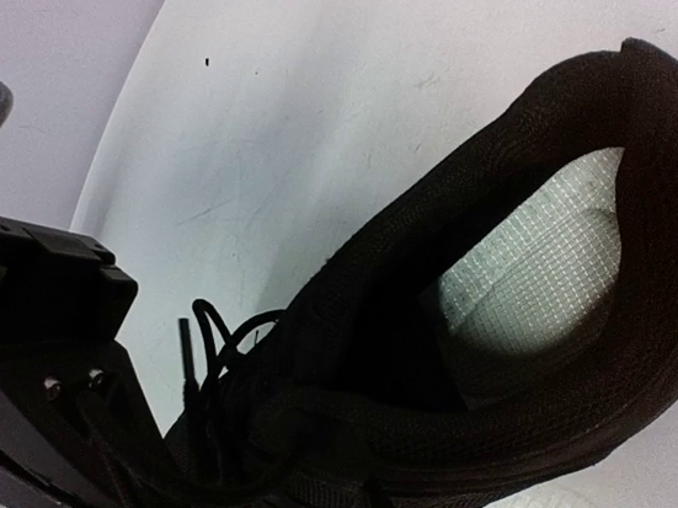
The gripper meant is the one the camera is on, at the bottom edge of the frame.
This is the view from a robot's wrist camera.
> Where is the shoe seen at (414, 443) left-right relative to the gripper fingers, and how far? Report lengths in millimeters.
That's 26 millimeters right.
